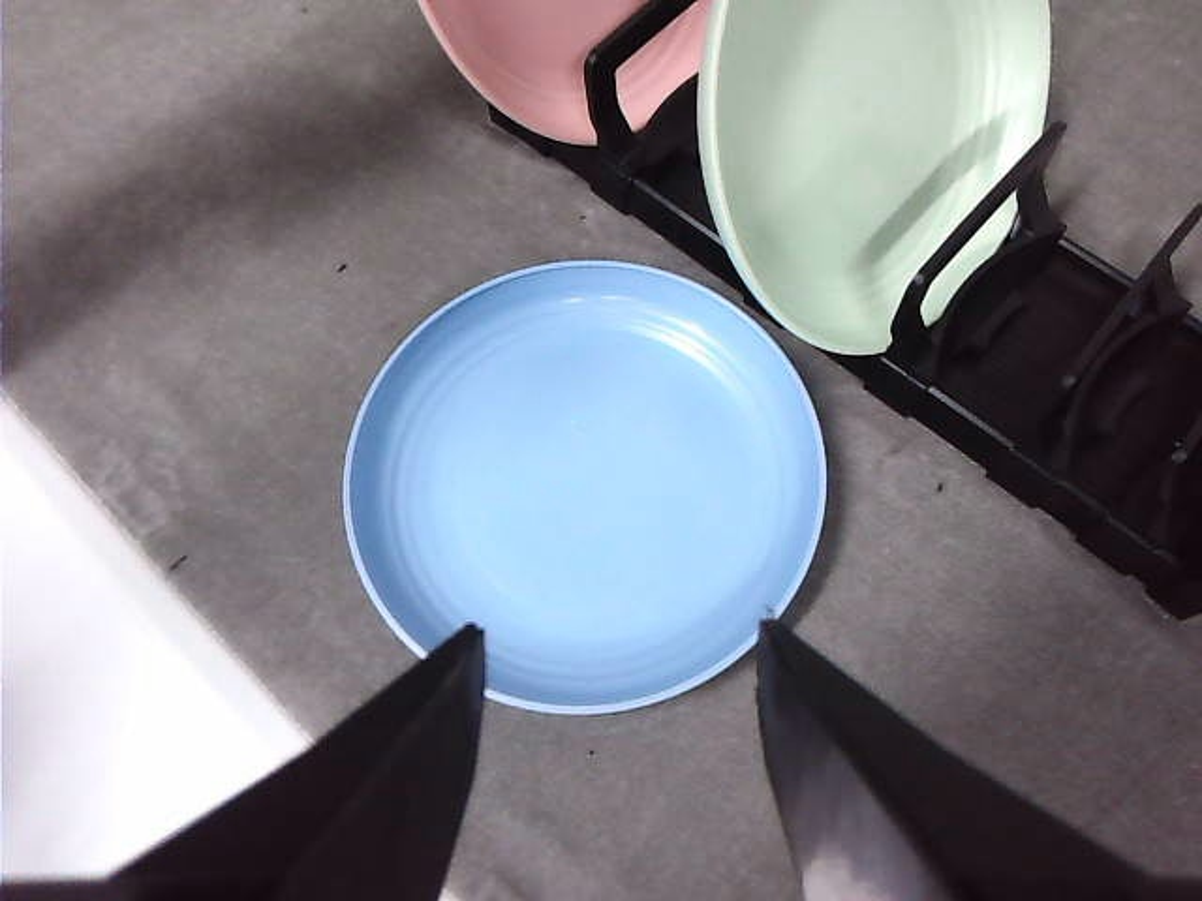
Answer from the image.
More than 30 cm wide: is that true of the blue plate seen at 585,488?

No

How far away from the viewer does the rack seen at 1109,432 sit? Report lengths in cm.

36.1 cm

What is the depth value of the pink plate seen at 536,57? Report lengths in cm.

40.4 cm

